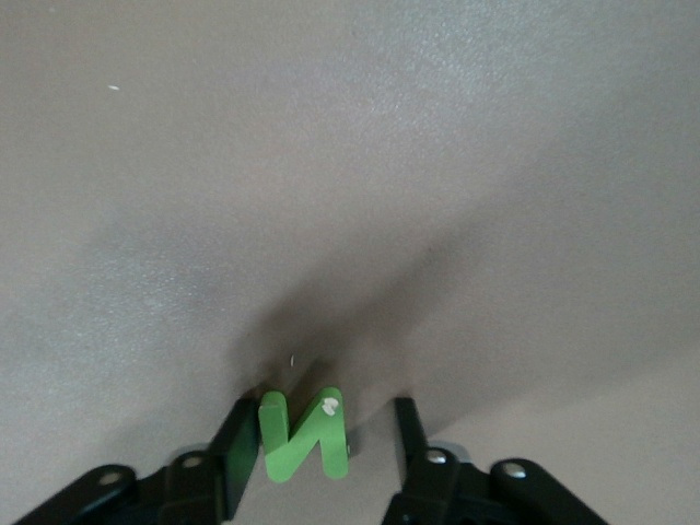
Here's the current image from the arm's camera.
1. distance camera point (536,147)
13.5 cm
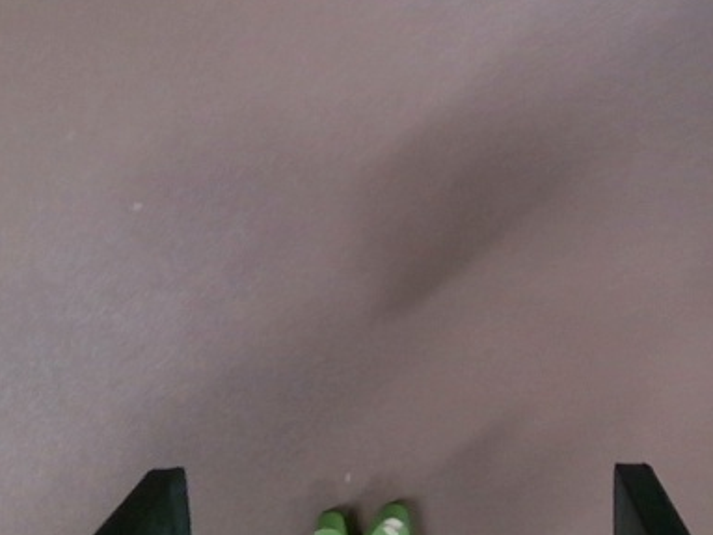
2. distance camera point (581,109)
19.3 cm
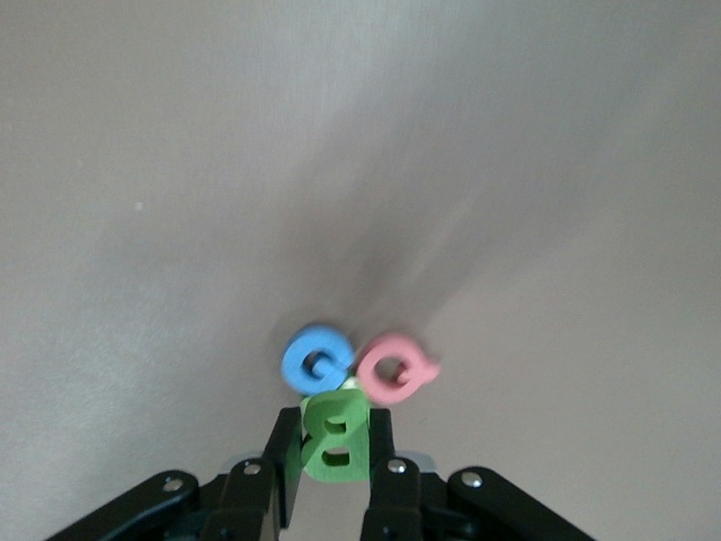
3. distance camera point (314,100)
18.0 cm
